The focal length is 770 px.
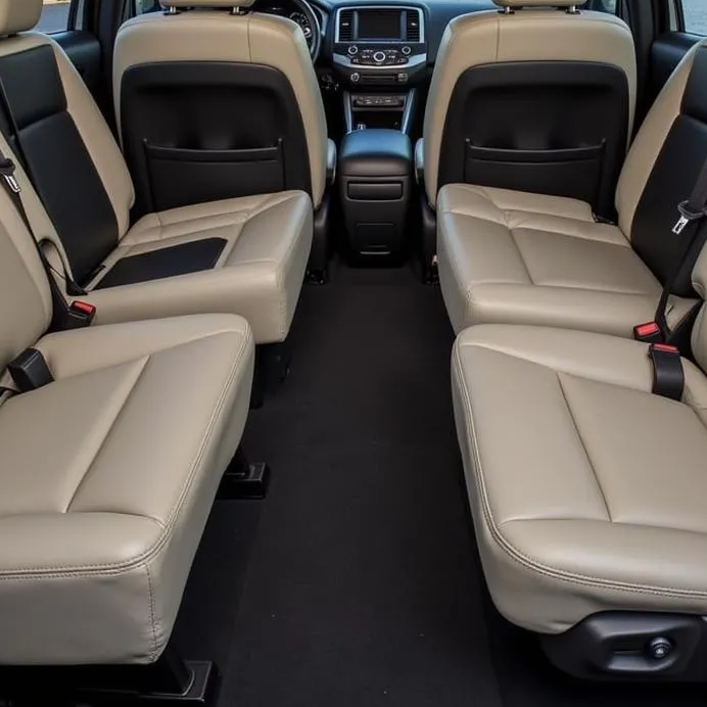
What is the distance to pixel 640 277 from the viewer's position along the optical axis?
2226mm

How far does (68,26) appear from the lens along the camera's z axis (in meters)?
3.25

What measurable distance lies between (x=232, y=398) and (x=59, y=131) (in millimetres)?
1216

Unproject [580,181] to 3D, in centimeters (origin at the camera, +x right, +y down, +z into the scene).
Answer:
(85, -64, 281)

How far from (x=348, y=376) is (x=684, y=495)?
141 cm

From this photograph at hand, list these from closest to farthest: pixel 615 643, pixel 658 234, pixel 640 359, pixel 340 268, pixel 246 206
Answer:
1. pixel 615 643
2. pixel 640 359
3. pixel 658 234
4. pixel 246 206
5. pixel 340 268

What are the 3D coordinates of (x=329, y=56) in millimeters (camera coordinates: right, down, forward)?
(-126, -1553, 3932)

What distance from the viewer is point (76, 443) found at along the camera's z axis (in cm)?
149

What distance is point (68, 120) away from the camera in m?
2.37

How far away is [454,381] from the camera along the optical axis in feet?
5.59

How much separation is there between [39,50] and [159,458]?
1484mm

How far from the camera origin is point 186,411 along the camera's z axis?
4.98 ft

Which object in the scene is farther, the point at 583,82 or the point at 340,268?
the point at 340,268

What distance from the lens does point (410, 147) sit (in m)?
3.18

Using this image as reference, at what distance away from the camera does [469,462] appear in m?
1.46

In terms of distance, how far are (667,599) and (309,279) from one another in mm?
2266

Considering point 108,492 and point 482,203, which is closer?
point 108,492

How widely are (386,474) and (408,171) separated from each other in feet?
4.70

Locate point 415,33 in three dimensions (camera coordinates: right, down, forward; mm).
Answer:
(323, -1674, 3907)

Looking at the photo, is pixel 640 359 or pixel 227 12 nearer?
pixel 640 359

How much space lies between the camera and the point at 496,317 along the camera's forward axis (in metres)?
1.96

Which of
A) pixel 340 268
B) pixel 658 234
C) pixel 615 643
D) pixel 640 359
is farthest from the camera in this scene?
pixel 340 268

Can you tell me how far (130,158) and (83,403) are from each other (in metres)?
1.47
